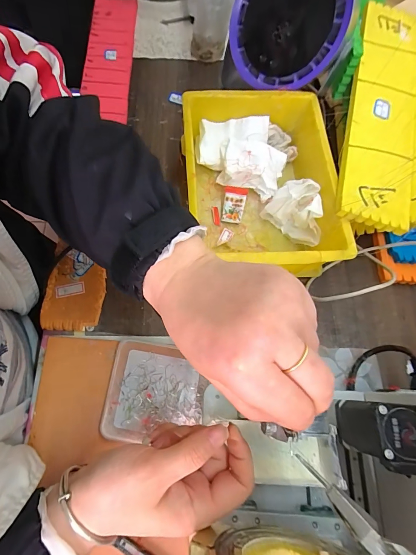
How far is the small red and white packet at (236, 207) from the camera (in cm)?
40.3
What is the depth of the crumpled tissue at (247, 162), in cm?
42.0
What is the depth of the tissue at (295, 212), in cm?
38.4
